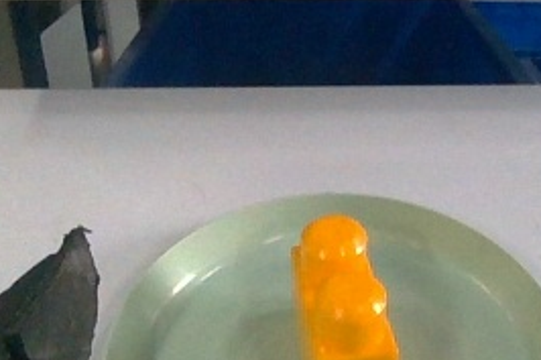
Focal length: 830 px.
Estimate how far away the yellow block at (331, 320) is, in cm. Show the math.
Real size ≈ 3.3 cm
Endpoints: (299, 326), (387, 311)
Size in pixels = √((387 − 299)² + (326 − 311)²) = 89 px
Distance from the camera = focal length × real size / size in pixels = 830 × 3.3 / 89 = 30.8 cm
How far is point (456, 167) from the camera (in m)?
0.46
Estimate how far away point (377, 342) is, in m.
0.29
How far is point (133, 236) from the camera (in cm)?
40.1
